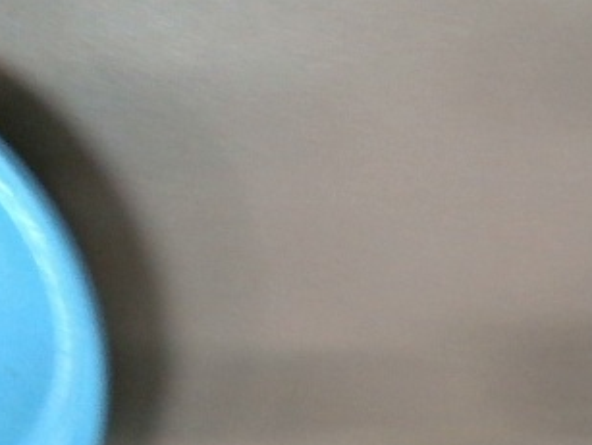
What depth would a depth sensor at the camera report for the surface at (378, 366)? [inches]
~9.5 inches
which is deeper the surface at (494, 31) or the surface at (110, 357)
the surface at (110, 357)
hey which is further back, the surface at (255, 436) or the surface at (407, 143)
the surface at (255, 436)
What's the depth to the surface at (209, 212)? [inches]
~9.6 inches
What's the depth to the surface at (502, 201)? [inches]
~8.6 inches
